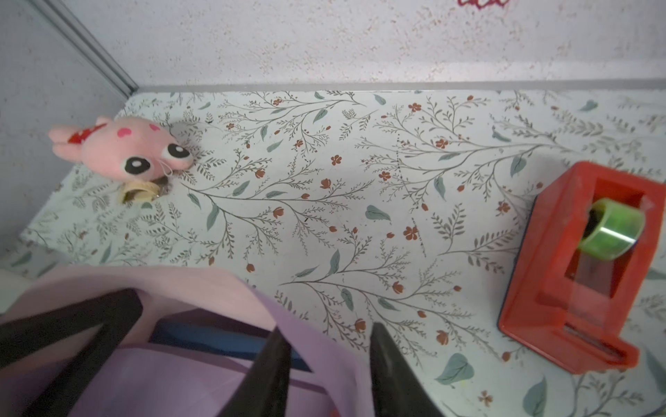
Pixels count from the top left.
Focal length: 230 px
I can touch the pink plush toy with my fingertips by moving 10.8 inches to the left, 0.2 inches up and 10.1 inches forward.
From where the picture was taken, the red tape dispenser is about 7.0 inches away.
